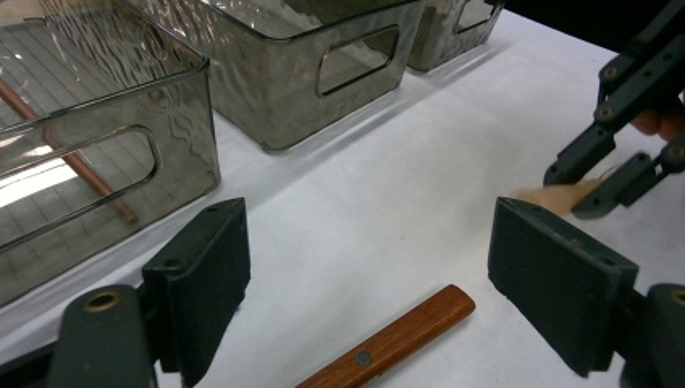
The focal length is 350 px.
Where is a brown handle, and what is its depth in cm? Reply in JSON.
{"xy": [391, 340], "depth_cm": 14.8}
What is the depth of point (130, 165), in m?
0.201
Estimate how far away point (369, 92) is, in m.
0.271
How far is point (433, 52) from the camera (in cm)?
31.6
